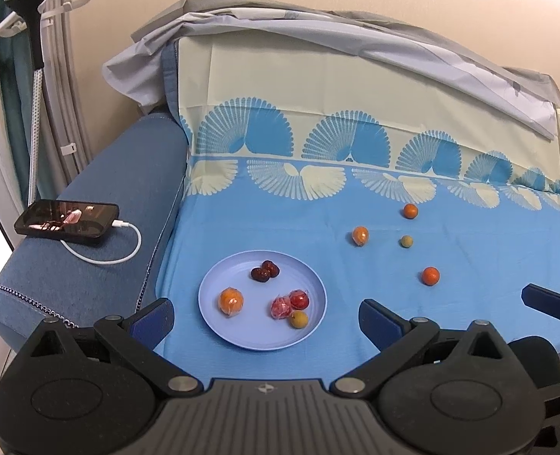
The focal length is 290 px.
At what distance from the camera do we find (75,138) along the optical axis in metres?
0.81

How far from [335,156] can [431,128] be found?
13.50 inches

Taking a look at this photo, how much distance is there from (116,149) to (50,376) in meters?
0.60

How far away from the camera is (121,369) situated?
0.06 meters

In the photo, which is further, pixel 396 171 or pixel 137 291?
pixel 396 171

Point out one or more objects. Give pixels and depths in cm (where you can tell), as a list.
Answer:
- sheet [468,321]
- plate [216,283]: 46.2 cm

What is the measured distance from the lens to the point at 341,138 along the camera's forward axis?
0.78 metres

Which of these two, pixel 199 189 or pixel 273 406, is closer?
pixel 273 406

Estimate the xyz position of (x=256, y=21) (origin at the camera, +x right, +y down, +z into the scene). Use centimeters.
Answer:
(-5.6, -54.2, 60.5)

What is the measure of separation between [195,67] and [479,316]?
2.919ft

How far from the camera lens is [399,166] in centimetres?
83.9

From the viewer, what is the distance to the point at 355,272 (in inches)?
20.59

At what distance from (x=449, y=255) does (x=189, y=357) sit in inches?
22.36

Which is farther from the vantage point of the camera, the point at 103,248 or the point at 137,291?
the point at 137,291

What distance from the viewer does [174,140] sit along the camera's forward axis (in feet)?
2.14

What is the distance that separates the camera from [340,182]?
0.77 meters

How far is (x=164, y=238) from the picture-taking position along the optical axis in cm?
51.8

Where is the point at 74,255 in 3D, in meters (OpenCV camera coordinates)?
(-0.256, 0.034, 0.287)
